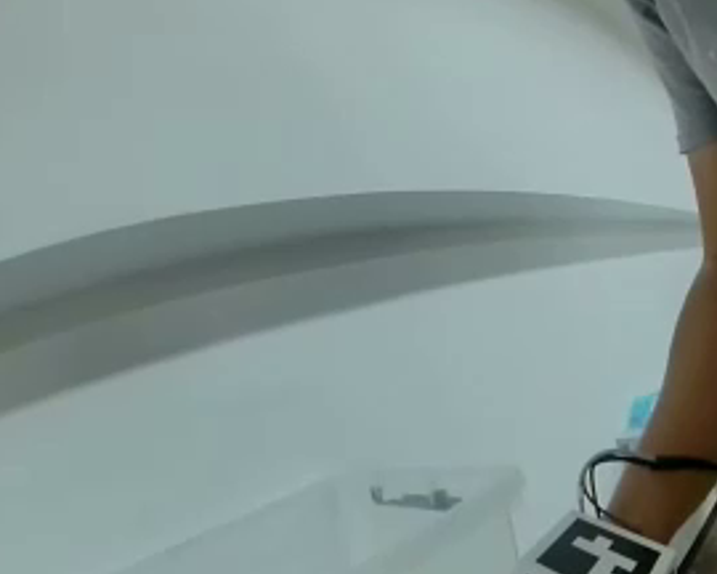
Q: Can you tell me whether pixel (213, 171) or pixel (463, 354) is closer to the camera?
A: pixel (213, 171)
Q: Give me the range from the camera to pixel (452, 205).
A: 34.8 in
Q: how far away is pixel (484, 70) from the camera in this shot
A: 42.0 in
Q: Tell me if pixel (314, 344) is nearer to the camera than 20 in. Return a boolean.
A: false
